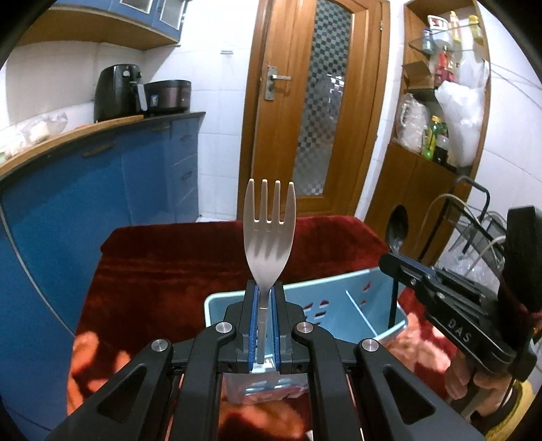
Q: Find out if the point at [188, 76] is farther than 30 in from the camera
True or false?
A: True
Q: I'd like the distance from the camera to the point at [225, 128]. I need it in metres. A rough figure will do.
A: 1.22 m
